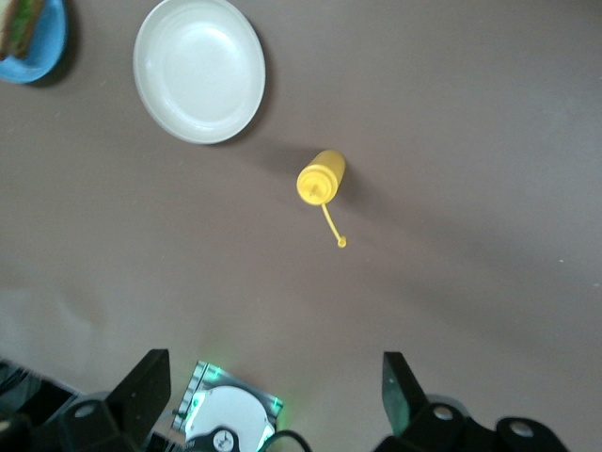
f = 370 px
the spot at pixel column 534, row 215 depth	52.0 centimetres
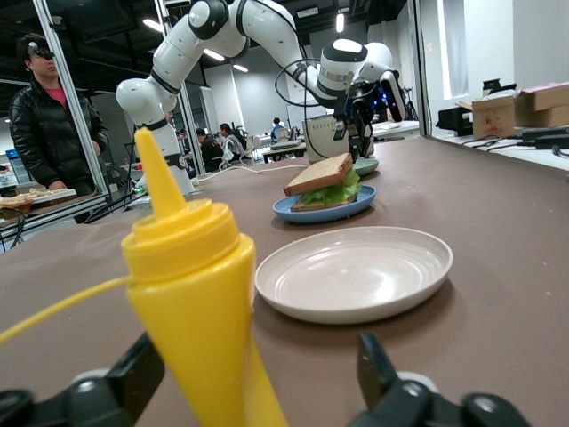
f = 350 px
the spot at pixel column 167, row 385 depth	25.6 centimetres
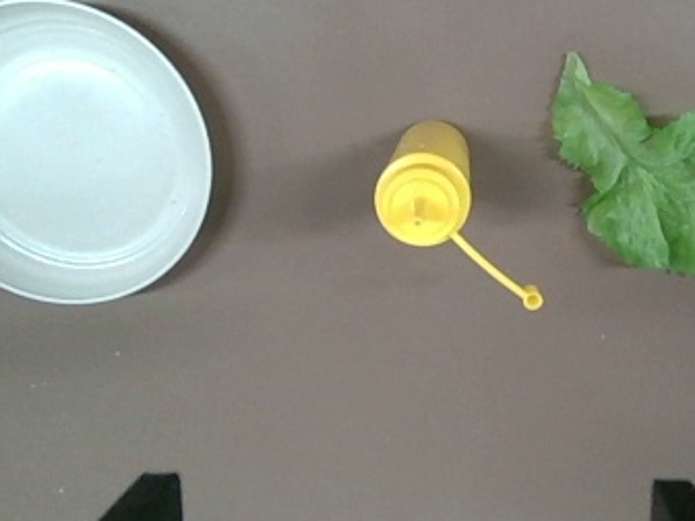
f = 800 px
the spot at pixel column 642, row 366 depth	55.3 centimetres
